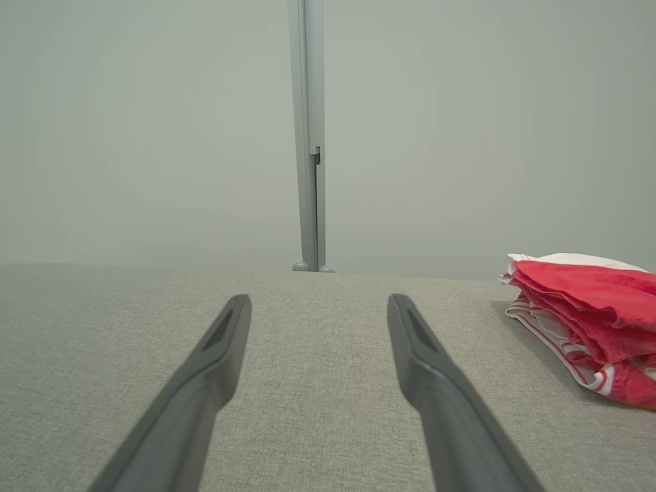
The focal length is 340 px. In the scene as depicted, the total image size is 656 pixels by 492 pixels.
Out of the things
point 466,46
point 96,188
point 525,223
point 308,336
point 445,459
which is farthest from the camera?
point 96,188

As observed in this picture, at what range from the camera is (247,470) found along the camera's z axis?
7.39 inches

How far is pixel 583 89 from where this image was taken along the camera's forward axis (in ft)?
1.97

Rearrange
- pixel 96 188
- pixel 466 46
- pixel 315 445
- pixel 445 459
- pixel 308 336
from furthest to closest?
pixel 96 188 > pixel 466 46 > pixel 308 336 > pixel 315 445 > pixel 445 459

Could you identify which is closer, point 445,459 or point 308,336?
point 445,459

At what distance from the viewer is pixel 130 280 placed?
0.44 metres

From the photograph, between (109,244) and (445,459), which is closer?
(445,459)

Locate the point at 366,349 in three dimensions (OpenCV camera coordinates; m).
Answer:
(0.034, 0.091, 0.293)

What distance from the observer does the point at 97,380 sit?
10.02 inches

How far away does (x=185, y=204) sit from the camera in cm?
80.6

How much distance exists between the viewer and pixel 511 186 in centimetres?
67.3

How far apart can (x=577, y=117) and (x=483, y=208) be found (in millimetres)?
211

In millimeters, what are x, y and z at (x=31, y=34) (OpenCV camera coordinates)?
(-642, -461, 708)

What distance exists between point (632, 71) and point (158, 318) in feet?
2.64

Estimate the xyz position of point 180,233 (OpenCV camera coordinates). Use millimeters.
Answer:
(-373, -31, 837)

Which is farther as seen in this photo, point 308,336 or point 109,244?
point 109,244

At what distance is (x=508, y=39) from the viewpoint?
594 mm

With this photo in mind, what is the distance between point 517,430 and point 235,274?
0.37 metres

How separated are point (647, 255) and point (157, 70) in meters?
1.05

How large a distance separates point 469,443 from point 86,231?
1060 millimetres

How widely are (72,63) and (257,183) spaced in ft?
1.56

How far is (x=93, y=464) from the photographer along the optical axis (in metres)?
0.19

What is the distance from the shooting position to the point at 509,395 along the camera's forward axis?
24.6cm
